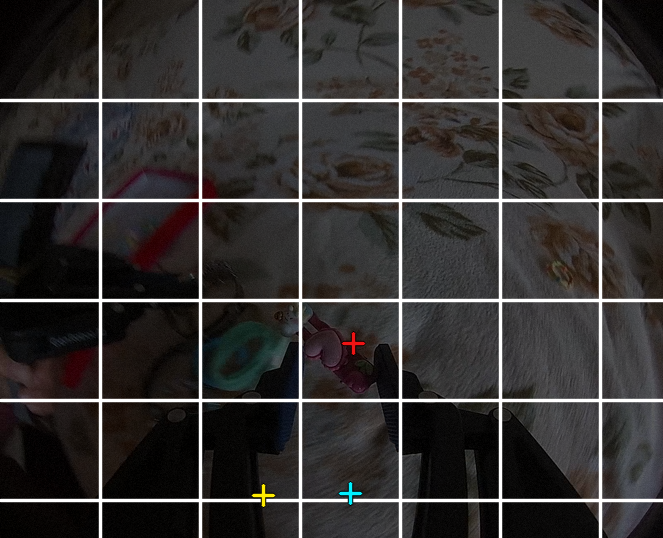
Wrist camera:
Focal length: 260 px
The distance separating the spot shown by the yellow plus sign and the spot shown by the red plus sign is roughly 10.7 cm.
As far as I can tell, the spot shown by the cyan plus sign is 9.8 cm from the camera.
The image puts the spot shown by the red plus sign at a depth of 15.3 cm.
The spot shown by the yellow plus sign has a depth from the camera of 9.8 cm.
